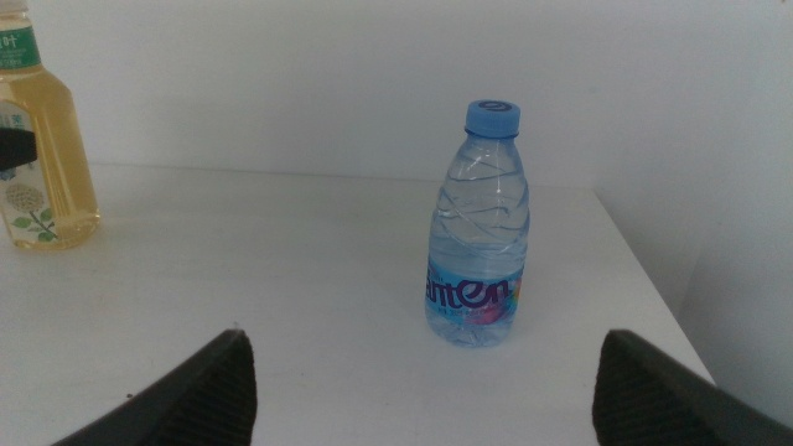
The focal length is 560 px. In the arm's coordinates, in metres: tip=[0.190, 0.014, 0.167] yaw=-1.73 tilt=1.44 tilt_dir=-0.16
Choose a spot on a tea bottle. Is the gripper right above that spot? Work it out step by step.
Tea bottle: at (45, 161)
Spot straight below the gripper: below the picture
Offset right in the picture ≈ -0.282 m
Offset up in the picture ≈ 0.327 m
Picture right, in the arm's axes = (cos(yaw), sin(yaw)) = (cos(-1.73), sin(-1.73)) = (-0.159, -0.987)
Picture up, in the arm's axes = (-sin(yaw), cos(yaw)) = (0.987, -0.159)
Move = offset right × picture right + offset up × picture up = -0.282 × (-0.159, -0.987) + 0.327 × (0.987, -0.159) = (0.368, 0.226) m
New position = tip + move = (0.190, 0.014) + (0.368, 0.226) = (0.558, 0.240) m
Distance to move = √(0.368² + 0.226²) = 0.432 m
Lined up (within 0.02 m)? 0.432 ≥ 0.02, so no
